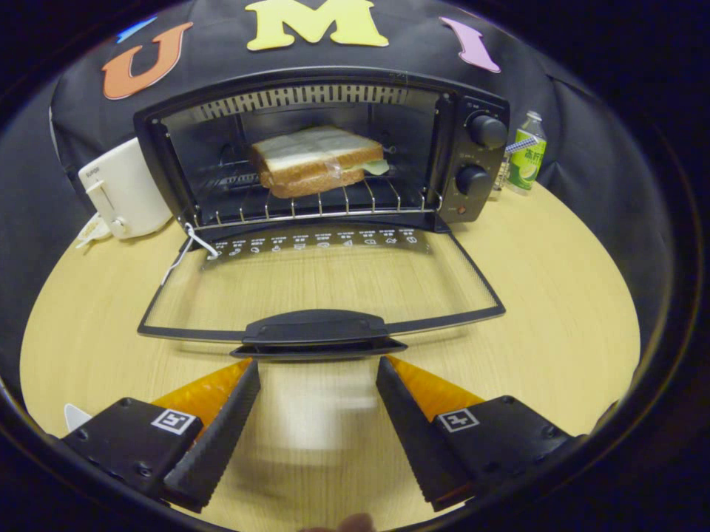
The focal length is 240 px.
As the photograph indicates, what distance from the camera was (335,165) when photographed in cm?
18.7

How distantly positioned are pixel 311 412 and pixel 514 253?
27.3cm

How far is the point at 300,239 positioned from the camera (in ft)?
0.776

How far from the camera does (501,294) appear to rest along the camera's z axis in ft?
0.639

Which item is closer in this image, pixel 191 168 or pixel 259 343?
pixel 259 343

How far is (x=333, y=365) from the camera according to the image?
0.155 meters

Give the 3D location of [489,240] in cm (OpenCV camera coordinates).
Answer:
(16.2, -3.5, 24.9)

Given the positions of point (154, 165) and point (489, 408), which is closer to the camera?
point (489, 408)

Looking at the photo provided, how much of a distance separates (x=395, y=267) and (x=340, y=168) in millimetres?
111

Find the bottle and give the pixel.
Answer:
(526,157)

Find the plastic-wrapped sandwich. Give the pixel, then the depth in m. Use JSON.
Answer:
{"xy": [318, 160], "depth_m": 0.179}

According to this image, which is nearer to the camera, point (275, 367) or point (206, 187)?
point (275, 367)

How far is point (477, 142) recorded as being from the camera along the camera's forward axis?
0.154 meters

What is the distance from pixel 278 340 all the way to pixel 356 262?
117 mm

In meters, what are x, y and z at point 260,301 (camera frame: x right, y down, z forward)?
(-0.077, 0.033, 0.183)

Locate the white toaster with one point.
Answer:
[123, 191]

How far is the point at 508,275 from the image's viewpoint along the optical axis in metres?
0.211

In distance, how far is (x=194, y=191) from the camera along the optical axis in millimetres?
178

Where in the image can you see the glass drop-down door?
(319, 284)

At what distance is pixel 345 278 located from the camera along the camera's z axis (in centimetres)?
20.3

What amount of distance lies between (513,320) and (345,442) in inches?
6.95
